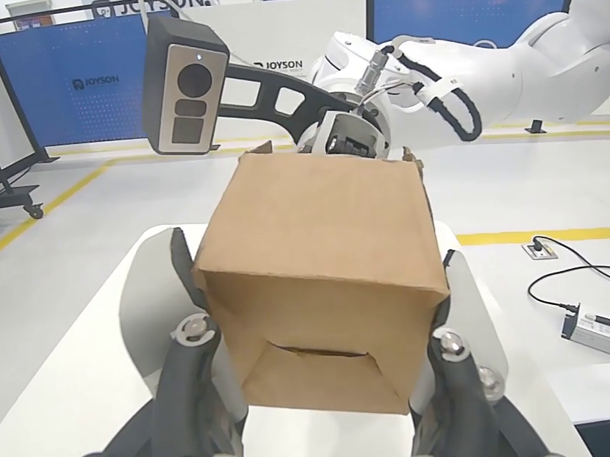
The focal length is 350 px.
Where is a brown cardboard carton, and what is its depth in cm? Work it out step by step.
Pixel: (320, 273)
Opposite edges: (194, 274), (447, 289)
Span in pixels = √((447 − 194)² + (289 − 274)²) = 253 px
Physical span ≈ 7.4 cm
Depth = focal length × physical span / span in pixels = 350 × 7.4 / 253 = 10.2 cm
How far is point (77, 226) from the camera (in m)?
2.00
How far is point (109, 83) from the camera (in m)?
2.73
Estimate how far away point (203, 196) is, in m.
2.26
